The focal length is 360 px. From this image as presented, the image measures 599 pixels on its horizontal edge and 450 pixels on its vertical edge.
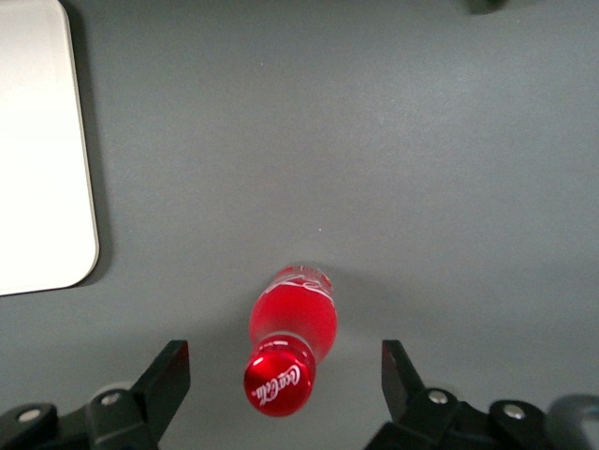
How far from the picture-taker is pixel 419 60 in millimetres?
314

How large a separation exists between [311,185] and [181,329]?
17.2 cm

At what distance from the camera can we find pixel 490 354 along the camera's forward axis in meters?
0.314

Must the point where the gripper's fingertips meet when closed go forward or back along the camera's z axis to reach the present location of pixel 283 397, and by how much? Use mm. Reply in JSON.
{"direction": "back", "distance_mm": 24}

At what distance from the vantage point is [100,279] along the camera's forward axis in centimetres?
32.1

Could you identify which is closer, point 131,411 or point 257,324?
point 131,411

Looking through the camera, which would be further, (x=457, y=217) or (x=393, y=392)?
(x=457, y=217)

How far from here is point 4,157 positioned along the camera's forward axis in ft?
1.053

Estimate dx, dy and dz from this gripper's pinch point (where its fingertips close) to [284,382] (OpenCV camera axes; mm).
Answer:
(3, 4, -25)

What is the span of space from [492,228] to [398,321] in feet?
0.380

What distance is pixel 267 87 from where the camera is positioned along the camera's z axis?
31.7 cm

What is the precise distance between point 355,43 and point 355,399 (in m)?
0.313

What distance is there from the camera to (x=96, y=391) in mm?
321

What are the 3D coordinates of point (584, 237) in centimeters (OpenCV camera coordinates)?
(24.5, 1.1, 31.2)

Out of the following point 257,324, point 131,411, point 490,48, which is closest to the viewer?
point 131,411

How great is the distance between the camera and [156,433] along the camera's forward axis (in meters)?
0.113

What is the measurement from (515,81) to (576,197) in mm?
115

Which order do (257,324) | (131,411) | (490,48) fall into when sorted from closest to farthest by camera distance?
(131,411) < (257,324) < (490,48)

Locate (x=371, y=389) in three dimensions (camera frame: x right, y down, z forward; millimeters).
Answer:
(59, 144, 316)

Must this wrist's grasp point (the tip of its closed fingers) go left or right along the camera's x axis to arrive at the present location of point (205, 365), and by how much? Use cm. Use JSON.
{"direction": "left", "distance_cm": 7.8}

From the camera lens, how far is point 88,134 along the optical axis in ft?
1.050

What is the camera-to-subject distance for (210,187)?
318 millimetres

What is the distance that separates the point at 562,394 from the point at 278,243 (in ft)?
0.925

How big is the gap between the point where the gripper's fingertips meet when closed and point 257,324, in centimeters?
2.7

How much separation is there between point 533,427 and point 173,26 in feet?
1.201

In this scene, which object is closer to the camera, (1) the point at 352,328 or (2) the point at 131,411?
(2) the point at 131,411

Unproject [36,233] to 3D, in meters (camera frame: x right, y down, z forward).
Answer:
(-0.239, 0.008, 0.320)
